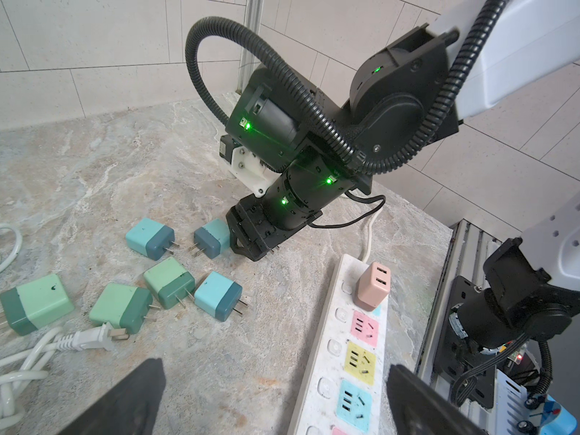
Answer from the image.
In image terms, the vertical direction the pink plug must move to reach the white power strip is down.
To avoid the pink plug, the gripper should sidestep left.
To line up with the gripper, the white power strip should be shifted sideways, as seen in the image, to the left.
